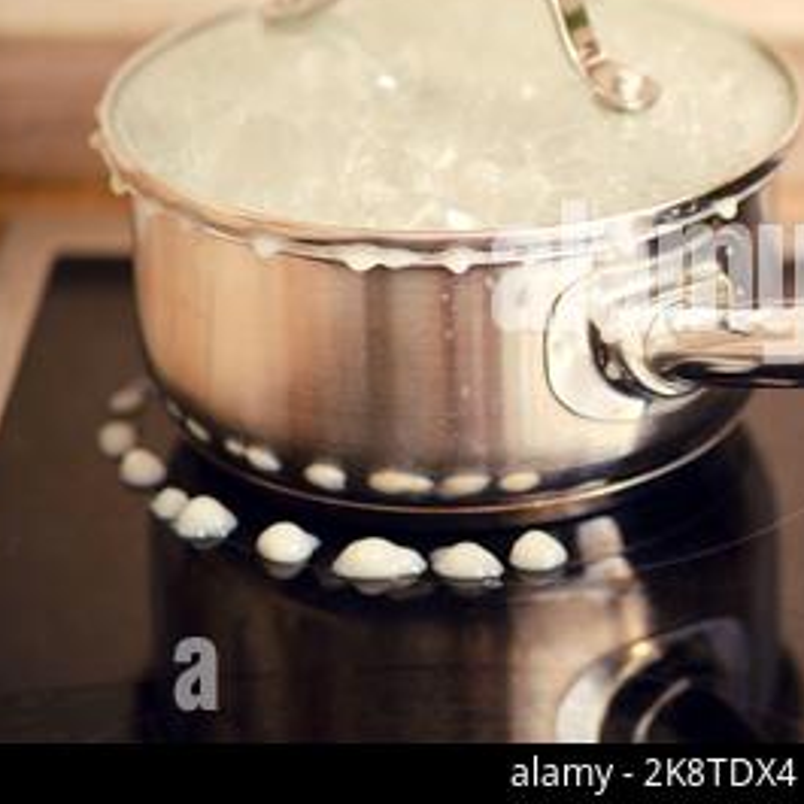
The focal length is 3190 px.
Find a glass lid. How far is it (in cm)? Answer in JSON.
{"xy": [447, 95], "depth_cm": 89.8}
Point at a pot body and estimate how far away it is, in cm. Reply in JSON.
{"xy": [408, 368], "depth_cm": 81.4}
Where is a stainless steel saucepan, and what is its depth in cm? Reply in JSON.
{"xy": [517, 295], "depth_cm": 80.4}
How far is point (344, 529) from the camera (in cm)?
85.8
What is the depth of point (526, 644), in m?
0.817
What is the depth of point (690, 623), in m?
0.828
